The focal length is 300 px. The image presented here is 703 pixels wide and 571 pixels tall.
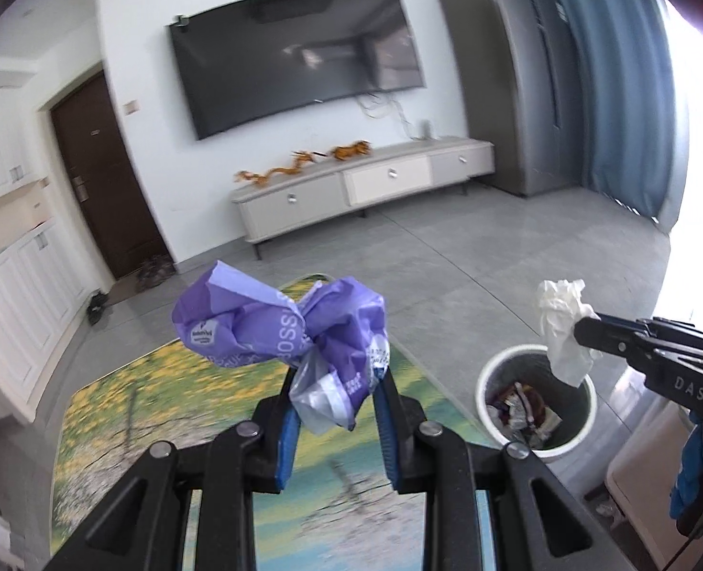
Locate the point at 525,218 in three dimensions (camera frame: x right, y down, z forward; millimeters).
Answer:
(1088, -426, 1568)

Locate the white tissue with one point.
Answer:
(564,329)

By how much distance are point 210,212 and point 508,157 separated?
212.3cm

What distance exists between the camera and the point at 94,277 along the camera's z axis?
1949 mm

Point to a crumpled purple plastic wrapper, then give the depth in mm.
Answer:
(287, 329), 94 mm

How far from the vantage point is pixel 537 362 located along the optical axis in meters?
0.516

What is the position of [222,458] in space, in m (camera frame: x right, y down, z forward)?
(-0.033, 0.045, 0.061)

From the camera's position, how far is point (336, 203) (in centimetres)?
172.7

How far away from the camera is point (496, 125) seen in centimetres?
172.5

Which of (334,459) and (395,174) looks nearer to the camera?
(334,459)

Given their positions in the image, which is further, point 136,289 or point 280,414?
point 136,289

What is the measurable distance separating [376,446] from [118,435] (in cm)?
36.7

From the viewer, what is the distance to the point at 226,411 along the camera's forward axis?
30.6 cm

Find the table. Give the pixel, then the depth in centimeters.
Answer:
[104,404], 33.6 centimeters

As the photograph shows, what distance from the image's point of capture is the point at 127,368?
1.342 feet

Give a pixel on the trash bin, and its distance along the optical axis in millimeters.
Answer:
(487, 379), 489 millimeters

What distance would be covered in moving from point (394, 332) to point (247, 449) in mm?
973

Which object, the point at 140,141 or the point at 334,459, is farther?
the point at 140,141

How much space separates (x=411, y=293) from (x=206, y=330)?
1.129m

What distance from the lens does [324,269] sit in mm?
1475

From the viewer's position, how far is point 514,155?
170.0cm
